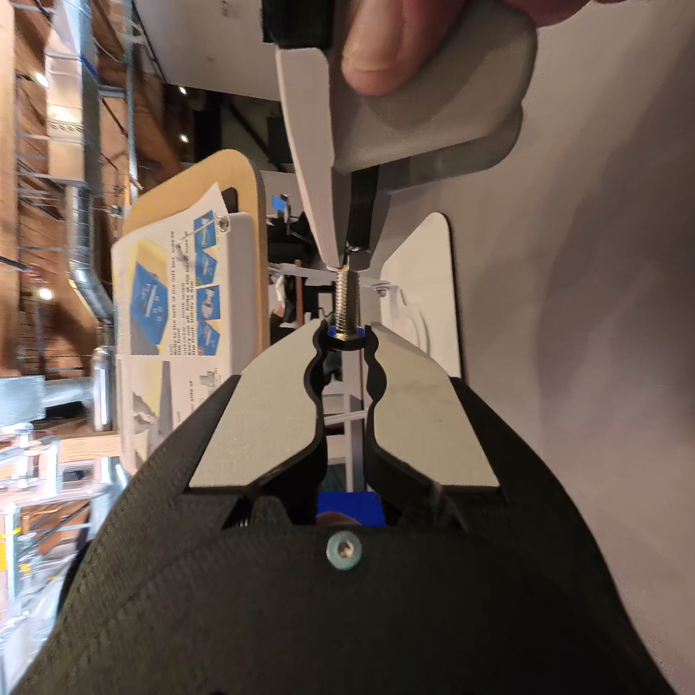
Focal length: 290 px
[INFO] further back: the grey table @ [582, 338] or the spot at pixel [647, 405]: the grey table @ [582, 338]
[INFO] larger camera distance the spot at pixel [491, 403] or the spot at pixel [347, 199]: the spot at pixel [491, 403]
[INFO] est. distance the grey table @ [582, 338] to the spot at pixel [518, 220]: 0.079 meters
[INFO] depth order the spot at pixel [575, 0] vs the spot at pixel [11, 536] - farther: the spot at pixel [11, 536]
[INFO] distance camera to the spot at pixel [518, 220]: 0.171 meters
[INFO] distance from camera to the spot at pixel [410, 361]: 0.100 meters
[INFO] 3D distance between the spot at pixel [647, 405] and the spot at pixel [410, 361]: 0.098 meters
